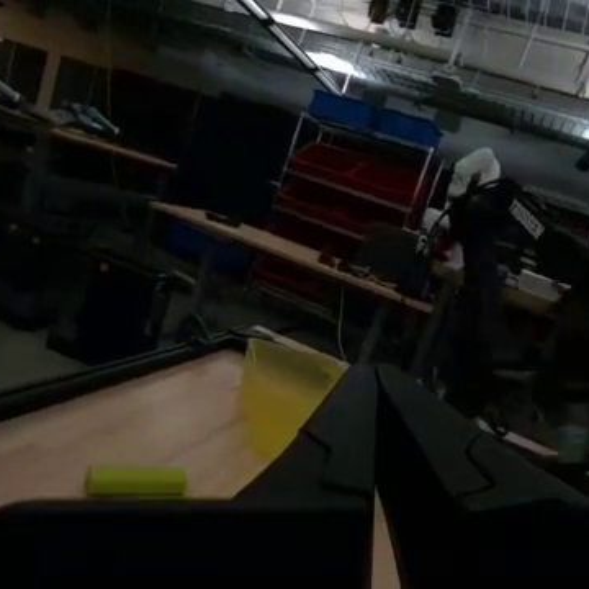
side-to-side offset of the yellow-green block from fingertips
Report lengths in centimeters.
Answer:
left by 17.6 centimetres
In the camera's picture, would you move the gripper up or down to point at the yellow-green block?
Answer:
down
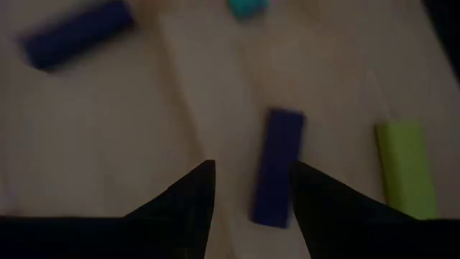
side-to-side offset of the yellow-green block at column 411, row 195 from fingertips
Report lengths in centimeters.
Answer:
right by 10.7 centimetres
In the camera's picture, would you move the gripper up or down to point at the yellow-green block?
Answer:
down
